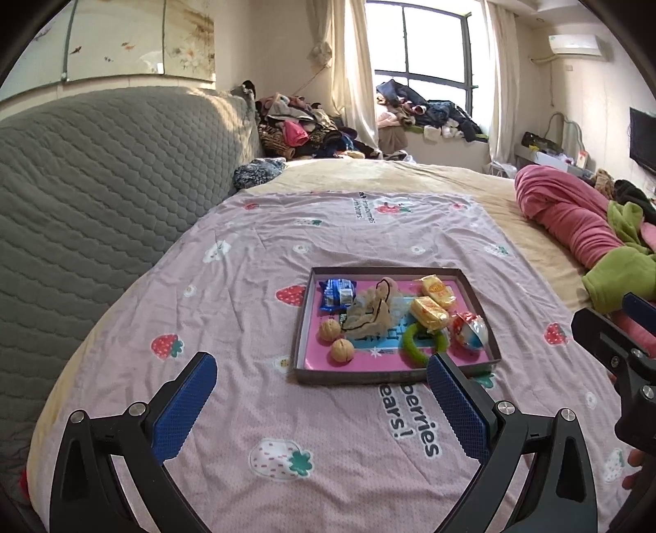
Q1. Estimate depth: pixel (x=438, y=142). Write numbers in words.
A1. two hundred thirty-three centimetres

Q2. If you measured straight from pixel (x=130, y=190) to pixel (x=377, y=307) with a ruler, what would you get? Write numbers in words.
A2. seventy-two centimetres

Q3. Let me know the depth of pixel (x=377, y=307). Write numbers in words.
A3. thirty-eight centimetres

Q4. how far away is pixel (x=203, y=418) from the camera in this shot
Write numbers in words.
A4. twenty-seven centimetres

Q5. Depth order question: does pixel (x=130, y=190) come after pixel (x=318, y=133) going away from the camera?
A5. no

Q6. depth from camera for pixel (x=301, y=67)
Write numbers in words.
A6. one hundred eighty-eight centimetres

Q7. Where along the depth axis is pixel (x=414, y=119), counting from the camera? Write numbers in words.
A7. two hundred twenty-six centimetres

